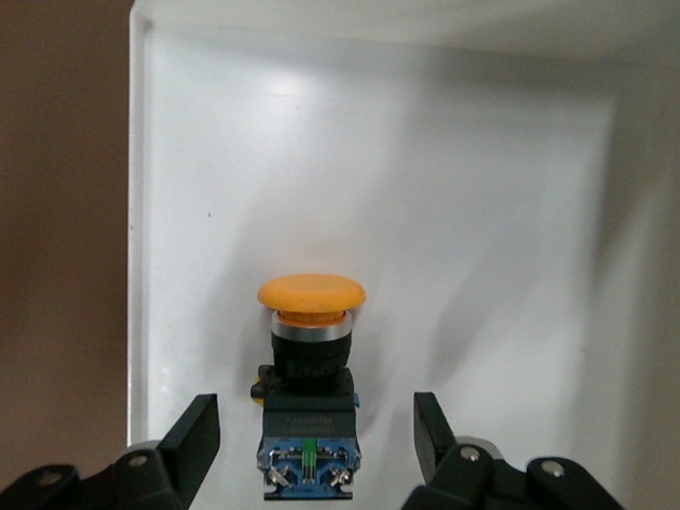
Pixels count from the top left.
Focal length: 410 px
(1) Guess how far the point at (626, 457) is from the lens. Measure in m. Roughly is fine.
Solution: Looks like 0.19 m.
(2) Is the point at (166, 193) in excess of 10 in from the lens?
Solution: no
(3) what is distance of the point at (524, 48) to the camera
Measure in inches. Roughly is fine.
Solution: Somewhere near 7 in.
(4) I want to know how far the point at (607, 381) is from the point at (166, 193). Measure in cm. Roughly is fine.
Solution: approx 21 cm
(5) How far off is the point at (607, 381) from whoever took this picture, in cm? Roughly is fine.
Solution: Depth: 19 cm.
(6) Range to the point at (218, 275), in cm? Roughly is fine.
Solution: Its depth is about 17 cm.
